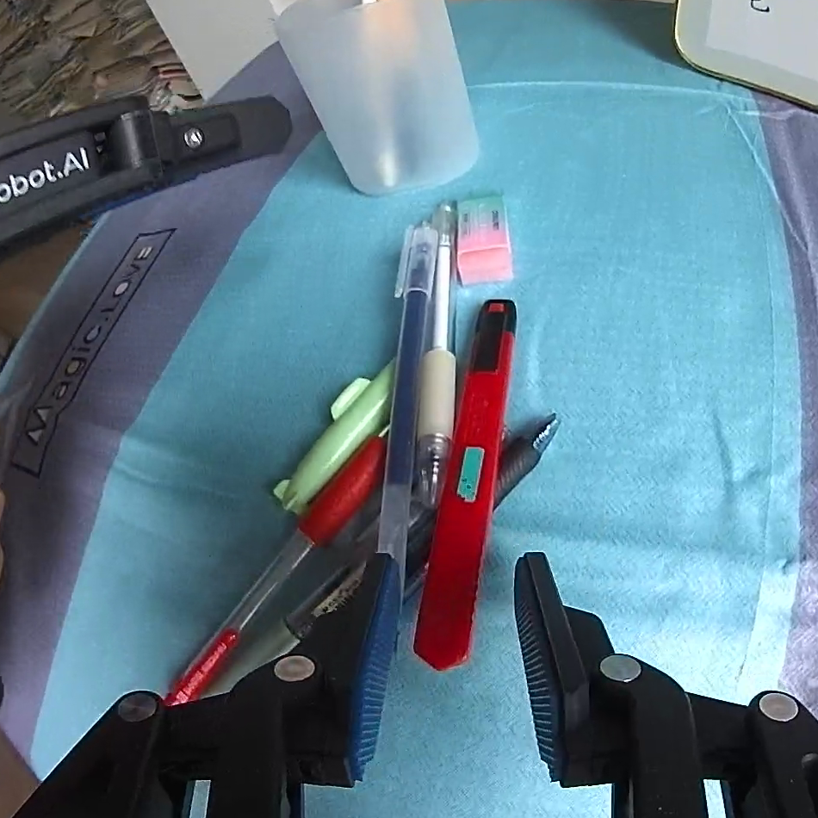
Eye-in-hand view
The width of the pink eraser at pixel (484,244) is 2 cm.
As the crow flies, the white-grip pen at pixel (436,351) to the red pen at pixel (293,558) is 8 cm.
Of the two, the red utility knife at pixel (469,480) and the white-grip pen at pixel (436,351), the farther is the white-grip pen.
Seen from the camera, the red pen at pixel (293,558) lies at a depth of 15 cm.
In terms of distance to the camera, between the green pen at pixel (344,437) and the pink eraser at pixel (484,244) the larger belongs to the pink eraser.
